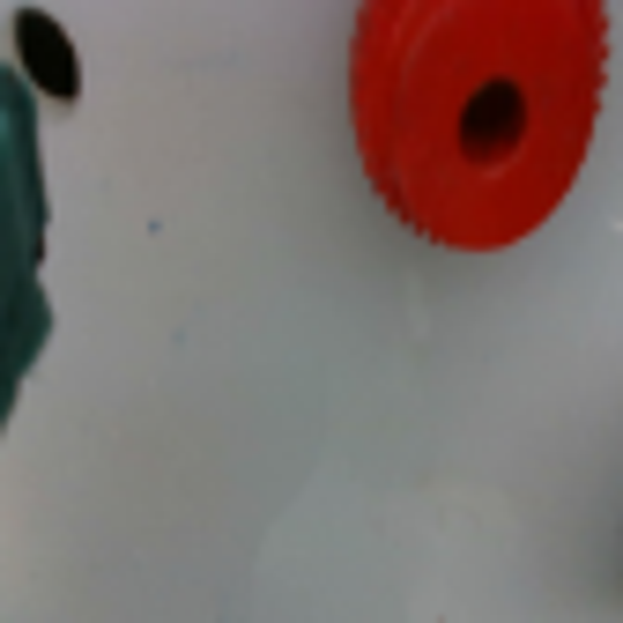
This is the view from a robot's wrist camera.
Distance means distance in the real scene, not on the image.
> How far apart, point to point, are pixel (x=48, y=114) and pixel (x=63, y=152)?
Approximately 1.4 cm.
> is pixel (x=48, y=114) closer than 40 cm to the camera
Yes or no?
yes
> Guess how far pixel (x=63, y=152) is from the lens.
Approximately 17.3 cm.
